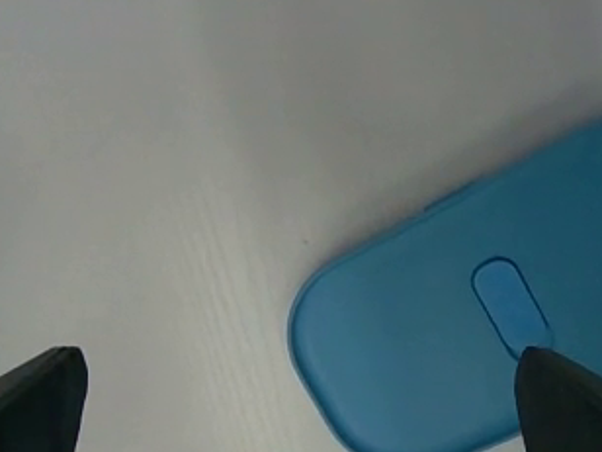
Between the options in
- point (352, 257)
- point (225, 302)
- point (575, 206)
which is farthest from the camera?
point (225, 302)

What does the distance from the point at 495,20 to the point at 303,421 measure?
7.49 inches

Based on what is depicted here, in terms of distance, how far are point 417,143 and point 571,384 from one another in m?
0.205

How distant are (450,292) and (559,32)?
11.0 centimetres

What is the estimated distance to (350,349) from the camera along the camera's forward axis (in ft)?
1.080

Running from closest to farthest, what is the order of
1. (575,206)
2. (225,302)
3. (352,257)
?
(575,206), (352,257), (225,302)

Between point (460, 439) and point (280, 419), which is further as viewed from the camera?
point (280, 419)

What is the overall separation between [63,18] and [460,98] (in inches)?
6.91

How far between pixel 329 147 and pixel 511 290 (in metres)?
0.095

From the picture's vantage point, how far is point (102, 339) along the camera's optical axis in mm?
363

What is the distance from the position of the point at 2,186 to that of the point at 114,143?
0.062 m

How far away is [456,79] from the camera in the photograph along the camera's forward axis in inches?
12.08

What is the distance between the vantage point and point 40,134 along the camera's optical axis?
0.352m

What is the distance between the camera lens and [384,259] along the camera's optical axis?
32.0cm

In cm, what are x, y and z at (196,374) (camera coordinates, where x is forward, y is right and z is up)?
(35.5, -4.9, -6.9)

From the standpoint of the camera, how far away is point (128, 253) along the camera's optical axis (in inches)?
13.88

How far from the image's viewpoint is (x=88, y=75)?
34.2 cm

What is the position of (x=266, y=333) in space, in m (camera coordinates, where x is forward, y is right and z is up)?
(0.343, -0.015, -0.049)

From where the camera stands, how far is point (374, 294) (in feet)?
1.059

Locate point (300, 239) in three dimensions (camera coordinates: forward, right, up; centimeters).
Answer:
(33.3, 0.0, -0.6)

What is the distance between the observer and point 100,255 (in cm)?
35.6

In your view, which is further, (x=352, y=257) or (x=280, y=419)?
(x=280, y=419)

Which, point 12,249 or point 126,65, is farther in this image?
point 12,249
